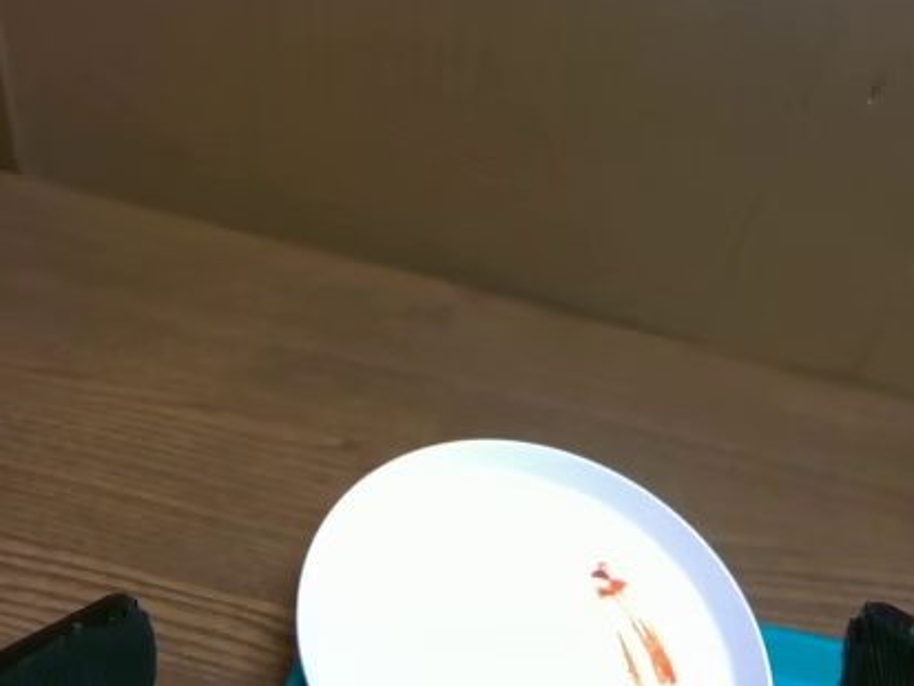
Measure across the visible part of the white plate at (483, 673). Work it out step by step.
True span ≈ 18.6 cm
Edge pixels: (297, 608), (749, 608)
Span in the image = 749 − 297 = 452 px
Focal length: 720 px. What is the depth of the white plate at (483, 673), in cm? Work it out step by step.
Distance from the camera = focal length × true span ÷ span in the image = 720 × 18.6 ÷ 452 = 29.6 cm
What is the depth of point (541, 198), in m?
0.590
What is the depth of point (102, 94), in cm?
62.6
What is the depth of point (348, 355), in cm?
48.5
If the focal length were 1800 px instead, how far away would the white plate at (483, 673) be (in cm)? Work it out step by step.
Distance from the camera = focal length × true span ÷ span in the image = 1800 × 18.6 ÷ 452 = 74.1 cm
